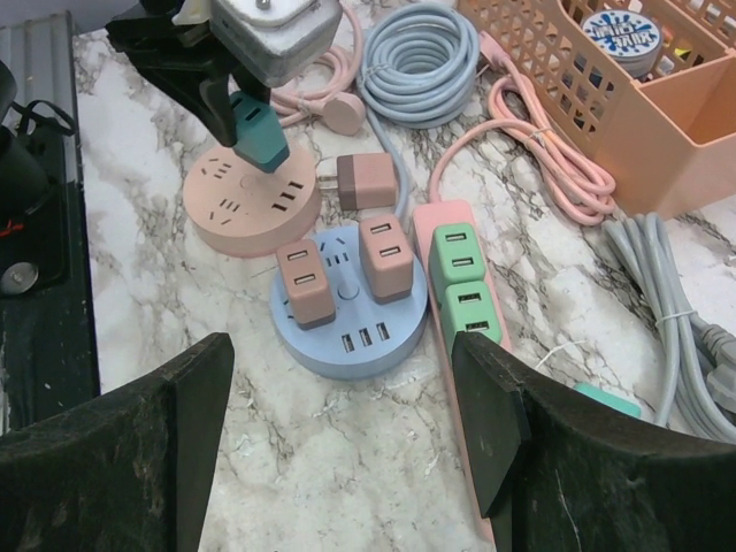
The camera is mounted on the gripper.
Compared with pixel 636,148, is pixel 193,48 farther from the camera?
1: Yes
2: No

2

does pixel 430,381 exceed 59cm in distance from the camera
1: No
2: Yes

1

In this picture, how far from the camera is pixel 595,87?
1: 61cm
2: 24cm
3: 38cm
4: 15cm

3

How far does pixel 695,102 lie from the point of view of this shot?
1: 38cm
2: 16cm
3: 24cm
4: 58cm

1

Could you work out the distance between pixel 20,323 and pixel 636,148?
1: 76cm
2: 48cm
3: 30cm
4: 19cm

2

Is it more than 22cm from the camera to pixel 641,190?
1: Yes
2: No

1

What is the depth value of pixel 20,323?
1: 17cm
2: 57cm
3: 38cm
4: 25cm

3

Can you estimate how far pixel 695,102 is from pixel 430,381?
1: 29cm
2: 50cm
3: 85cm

1

